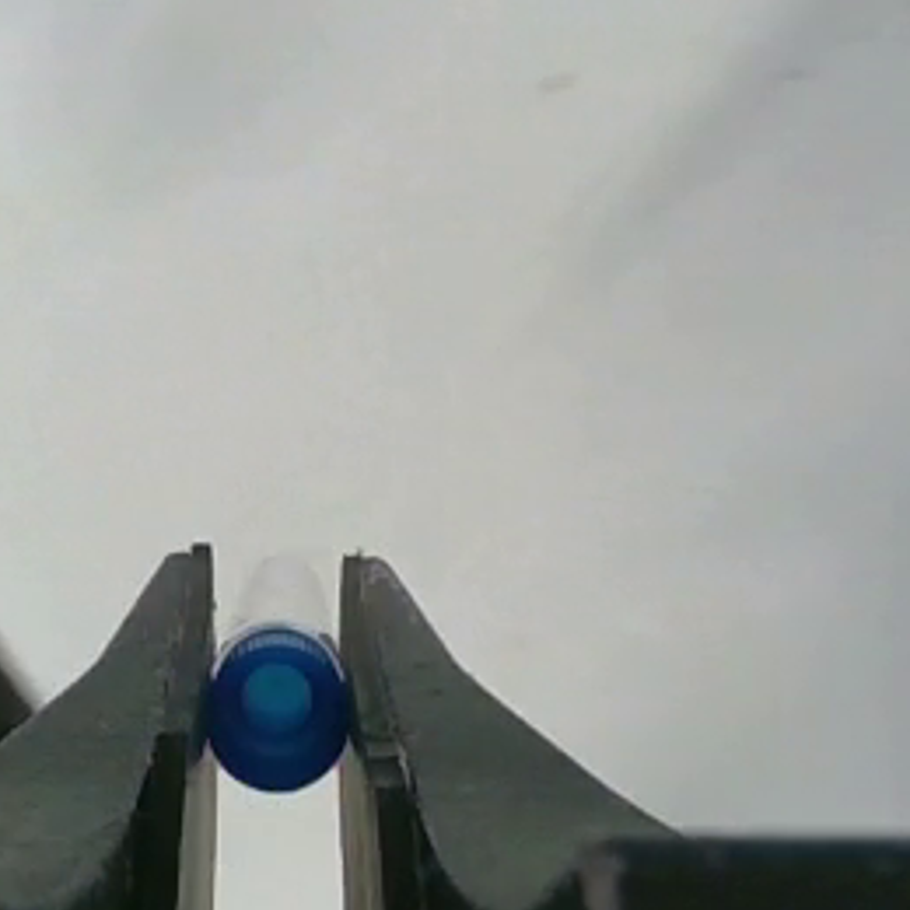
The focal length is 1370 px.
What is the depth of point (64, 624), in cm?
43.4
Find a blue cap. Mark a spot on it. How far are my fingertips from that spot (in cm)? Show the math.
Where the fingertips would meet: at (281, 580), depth ≈ 14.9 cm
Blue cap: at (281, 712), depth ≈ 11.7 cm
Ahead = object depth - fingertip depth = 11.7 - 14.9 = -3.2 cm
Right of the fingertips ≈ 0.0 cm
Down from the fingertips ≈ 0.8 cm
Straight-line distance = √(ahead² + right² + down²) = √((-3.2)² + 0.0² + 0.8²) = 3.3 cm
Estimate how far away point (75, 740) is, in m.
0.09
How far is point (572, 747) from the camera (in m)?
0.35
